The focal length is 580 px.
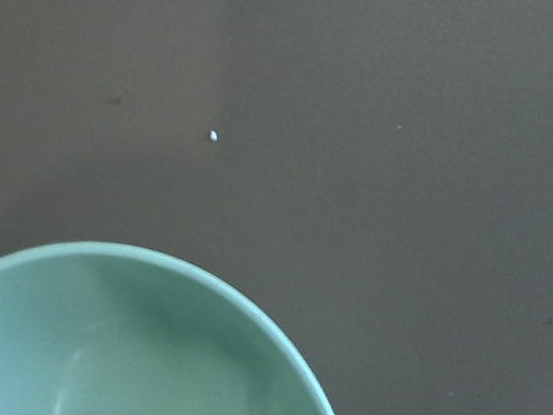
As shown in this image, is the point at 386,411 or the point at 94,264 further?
the point at 386,411

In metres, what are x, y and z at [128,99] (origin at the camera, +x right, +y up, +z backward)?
(-0.052, 0.038, -0.202)

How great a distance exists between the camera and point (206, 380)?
19.3 centimetres

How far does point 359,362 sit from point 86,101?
0.130 metres

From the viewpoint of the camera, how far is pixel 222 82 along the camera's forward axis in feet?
0.649

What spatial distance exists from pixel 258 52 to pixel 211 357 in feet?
0.339

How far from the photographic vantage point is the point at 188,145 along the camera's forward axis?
0.199m

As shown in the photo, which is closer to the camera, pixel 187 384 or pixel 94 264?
pixel 94 264

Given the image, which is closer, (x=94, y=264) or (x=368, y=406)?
(x=94, y=264)

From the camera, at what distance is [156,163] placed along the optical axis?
200mm

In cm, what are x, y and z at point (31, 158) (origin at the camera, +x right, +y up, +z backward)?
(-8.8, 1.7, -20.6)

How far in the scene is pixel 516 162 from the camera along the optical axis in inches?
7.30

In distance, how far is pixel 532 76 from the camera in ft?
0.607

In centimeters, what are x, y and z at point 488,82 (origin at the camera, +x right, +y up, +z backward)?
(7.0, 4.1, -18.7)

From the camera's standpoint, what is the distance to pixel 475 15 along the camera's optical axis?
0.615ft

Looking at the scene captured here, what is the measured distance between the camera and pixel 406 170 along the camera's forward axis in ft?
0.623

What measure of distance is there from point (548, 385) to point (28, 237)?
18.1 cm

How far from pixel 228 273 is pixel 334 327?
0.040 meters

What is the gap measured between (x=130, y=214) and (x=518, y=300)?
0.132 m

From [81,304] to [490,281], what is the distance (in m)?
0.128

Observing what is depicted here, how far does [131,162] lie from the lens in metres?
0.201
